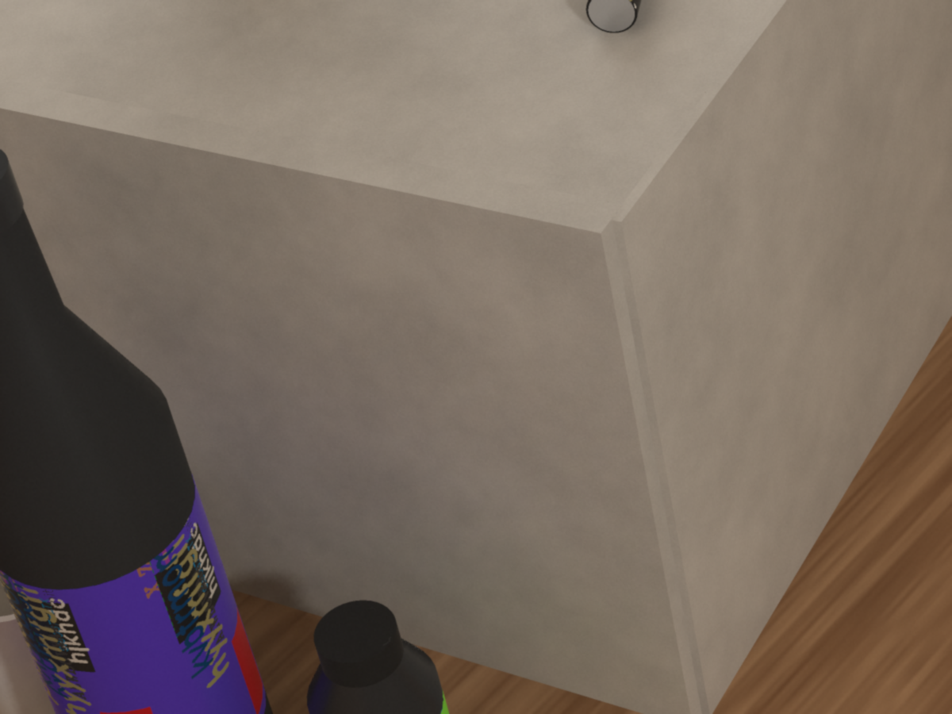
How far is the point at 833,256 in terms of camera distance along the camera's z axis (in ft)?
3.383

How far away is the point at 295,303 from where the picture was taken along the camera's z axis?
38.03 inches

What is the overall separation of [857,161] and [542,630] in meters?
0.218

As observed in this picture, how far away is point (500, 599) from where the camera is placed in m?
1.024

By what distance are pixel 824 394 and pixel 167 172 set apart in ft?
0.914

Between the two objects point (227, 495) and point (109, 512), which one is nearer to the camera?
point (109, 512)

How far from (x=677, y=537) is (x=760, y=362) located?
0.078m

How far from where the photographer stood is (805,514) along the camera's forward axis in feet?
3.487

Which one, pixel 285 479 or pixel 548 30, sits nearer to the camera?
pixel 548 30

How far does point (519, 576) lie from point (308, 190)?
18.1 centimetres

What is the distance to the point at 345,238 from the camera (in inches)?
36.50

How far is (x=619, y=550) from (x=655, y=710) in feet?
0.284

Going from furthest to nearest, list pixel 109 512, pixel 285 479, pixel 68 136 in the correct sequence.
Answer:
1. pixel 285 479
2. pixel 68 136
3. pixel 109 512

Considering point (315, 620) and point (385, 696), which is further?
point (315, 620)

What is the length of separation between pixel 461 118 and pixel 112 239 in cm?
15.5

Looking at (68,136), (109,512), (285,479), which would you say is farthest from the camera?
(285,479)

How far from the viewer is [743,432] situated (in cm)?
99.0

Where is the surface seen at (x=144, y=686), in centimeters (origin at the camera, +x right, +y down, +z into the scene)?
(-11.7, 11.7, 94.9)

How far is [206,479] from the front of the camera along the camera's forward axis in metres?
1.072

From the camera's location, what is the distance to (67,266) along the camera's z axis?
1023mm

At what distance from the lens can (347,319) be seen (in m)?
0.957

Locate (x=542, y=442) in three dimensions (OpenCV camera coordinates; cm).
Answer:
(2.3, 3.0, 94.7)

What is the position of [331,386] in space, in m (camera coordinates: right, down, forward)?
(-0.053, 0.011, 0.989)
